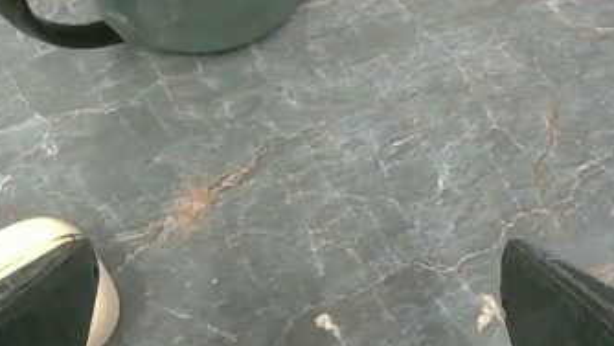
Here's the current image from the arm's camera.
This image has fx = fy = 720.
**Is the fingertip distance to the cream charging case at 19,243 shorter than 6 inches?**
yep

